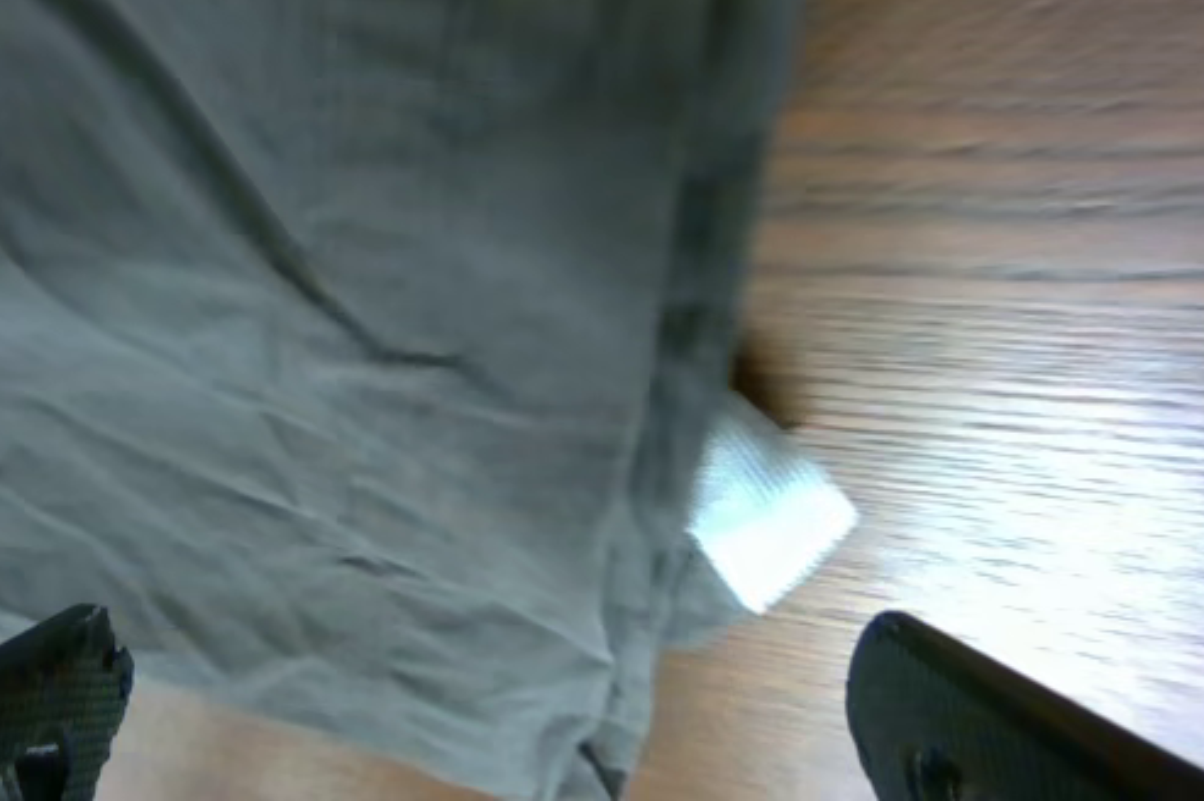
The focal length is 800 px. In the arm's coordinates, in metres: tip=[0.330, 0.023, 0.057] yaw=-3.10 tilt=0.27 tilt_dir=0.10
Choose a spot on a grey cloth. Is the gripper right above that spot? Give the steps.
Grey cloth: pixel (230, 213)
Where the gripper would land: (552, 468)
Gap right in the picture ≈ -0.055 m
Gap up in the picture ≈ 0.037 m
Picture right, in the arm's axes = (cos(yaw), sin(yaw)) = (cos(-3.10), sin(-3.10)) = (-0.999, -0.042)
Picture up, in the arm's axes = (-sin(yaw), cos(yaw)) = (0.042, -0.999)
Move = gap right × picture right + gap up × picture up = -0.055 × (-0.999, -0.042) + 0.037 × (0.042, -0.999) = (0.056, -0.035) m
New position = tip + move = (0.330, 0.023) + (0.056, -0.035) = (0.386, -0.012) m
Distance to move = √(0.056² + (-0.035)²) = 0.066 m
Lined up (within 0.02 m)? 0.066 ≥ 0.02, so no
